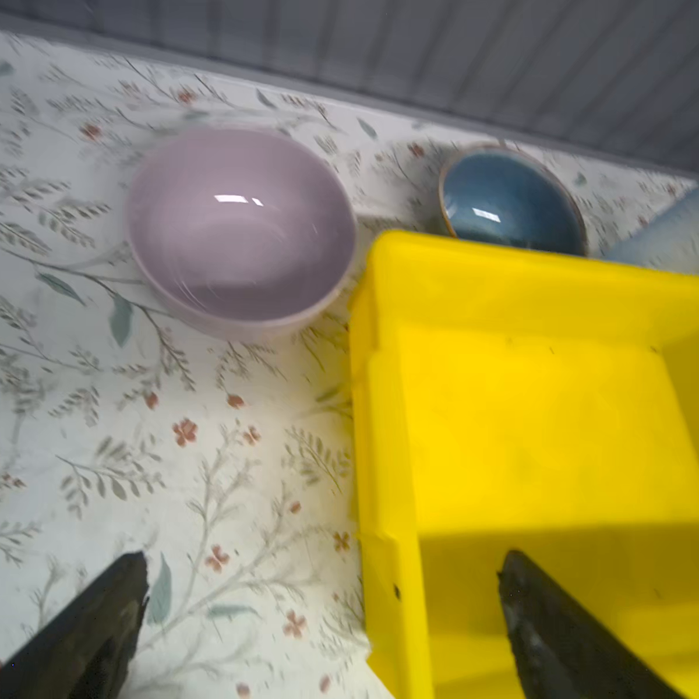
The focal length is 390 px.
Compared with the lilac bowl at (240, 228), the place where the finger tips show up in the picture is lower.
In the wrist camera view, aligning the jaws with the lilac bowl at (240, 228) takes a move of 6.2 cm to the left and 2.4 cm up.
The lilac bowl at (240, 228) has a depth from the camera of 33.5 cm.
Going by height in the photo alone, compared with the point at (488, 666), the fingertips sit higher.
